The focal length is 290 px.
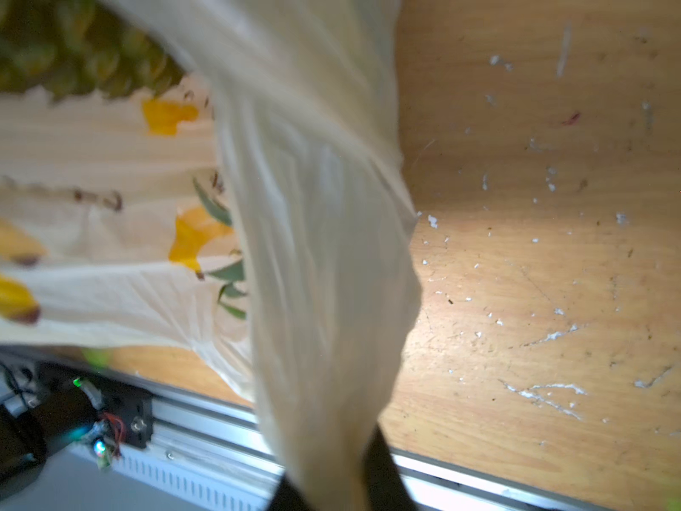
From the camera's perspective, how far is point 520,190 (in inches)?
8.34

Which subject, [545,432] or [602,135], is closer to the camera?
[602,135]

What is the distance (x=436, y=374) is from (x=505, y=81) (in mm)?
216

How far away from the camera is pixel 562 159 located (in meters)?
0.203

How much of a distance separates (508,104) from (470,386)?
20.4 centimetres

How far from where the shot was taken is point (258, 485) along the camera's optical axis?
311 mm

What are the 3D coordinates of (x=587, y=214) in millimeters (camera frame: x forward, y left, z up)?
(204, -171, 26)

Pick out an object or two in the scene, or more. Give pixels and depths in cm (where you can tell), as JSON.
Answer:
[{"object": "pineapple", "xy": [50, 48]}, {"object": "bag", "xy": [316, 265]}, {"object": "metal rail", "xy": [205, 425], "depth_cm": 32.4}]

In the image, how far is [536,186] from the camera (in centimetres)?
20.9

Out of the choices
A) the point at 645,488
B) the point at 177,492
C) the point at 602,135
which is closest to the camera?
the point at 602,135

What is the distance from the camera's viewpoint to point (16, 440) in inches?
11.02

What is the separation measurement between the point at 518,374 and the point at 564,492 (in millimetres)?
94

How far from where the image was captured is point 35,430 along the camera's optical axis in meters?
0.297

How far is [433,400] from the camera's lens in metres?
0.250

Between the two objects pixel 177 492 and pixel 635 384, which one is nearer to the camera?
pixel 635 384

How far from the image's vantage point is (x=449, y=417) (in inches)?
9.78

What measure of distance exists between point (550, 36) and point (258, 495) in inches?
18.21

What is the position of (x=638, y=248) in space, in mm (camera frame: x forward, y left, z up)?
(199, -201, 4)
